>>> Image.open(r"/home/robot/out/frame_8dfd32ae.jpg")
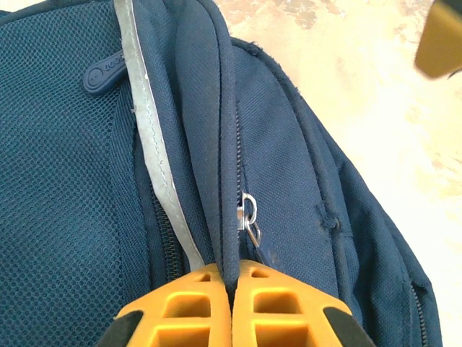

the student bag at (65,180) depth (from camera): 122 millimeters
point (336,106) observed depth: 273 millimeters
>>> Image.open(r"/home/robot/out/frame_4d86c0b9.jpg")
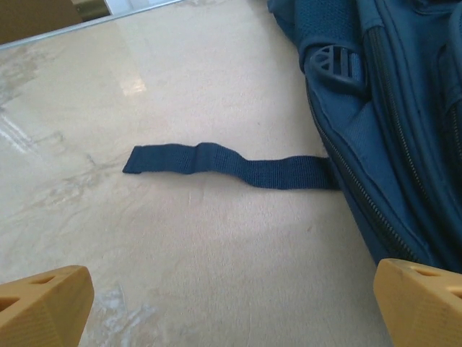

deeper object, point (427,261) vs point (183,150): point (183,150)
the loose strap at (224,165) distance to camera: 186 millimeters
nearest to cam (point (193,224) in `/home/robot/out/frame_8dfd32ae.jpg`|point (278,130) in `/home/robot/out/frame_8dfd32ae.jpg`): point (193,224) in `/home/robot/out/frame_8dfd32ae.jpg`
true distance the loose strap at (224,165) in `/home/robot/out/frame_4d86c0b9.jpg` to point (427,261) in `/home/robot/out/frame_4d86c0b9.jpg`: 119 millimeters
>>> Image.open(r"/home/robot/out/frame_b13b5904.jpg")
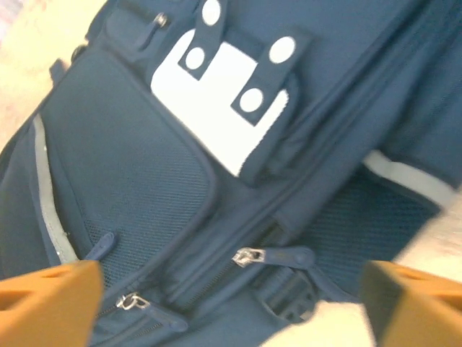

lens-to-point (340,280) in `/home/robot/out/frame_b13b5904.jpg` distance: 158 millimeters
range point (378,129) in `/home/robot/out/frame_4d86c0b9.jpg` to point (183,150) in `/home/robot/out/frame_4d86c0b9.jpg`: 125 millimeters
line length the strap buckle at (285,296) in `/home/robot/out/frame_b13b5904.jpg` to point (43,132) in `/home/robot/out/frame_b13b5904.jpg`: 265 millimeters
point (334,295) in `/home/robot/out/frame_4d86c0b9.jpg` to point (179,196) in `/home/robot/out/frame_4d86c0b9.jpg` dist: 110 millimeters
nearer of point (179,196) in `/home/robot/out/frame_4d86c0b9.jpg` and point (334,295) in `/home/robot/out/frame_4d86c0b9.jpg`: point (334,295) in `/home/robot/out/frame_4d86c0b9.jpg`
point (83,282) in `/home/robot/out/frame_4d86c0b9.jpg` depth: 90 millimeters
